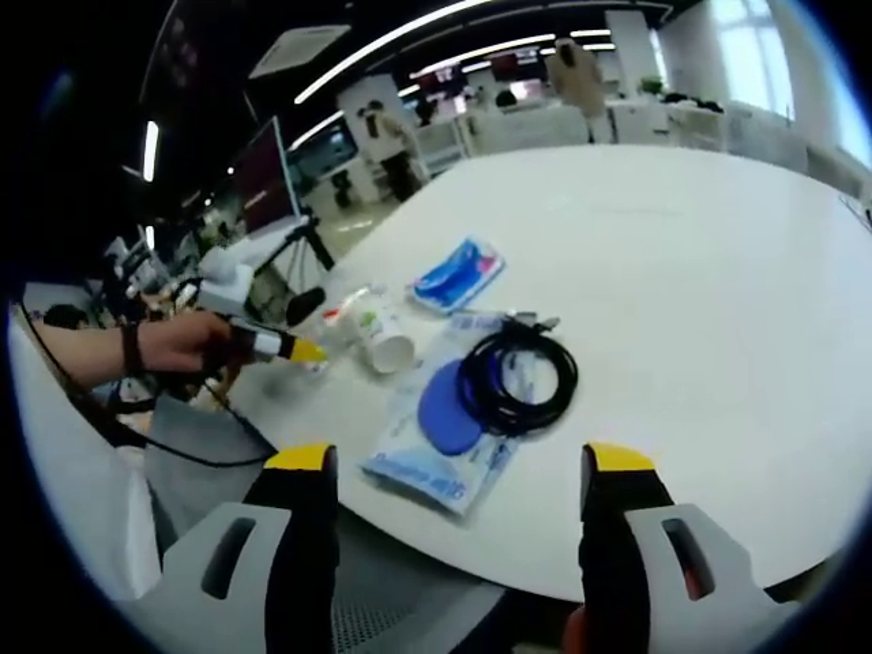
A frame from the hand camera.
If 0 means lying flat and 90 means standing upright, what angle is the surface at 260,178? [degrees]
74°.
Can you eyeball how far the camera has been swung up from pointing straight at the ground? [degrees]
51°.
